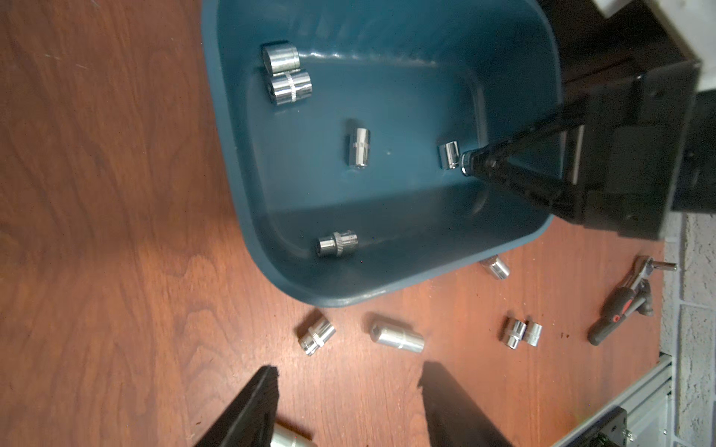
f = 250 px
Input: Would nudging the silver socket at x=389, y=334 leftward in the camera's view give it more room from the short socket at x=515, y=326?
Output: Yes
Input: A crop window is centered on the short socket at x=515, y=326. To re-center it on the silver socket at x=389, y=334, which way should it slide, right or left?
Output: Left
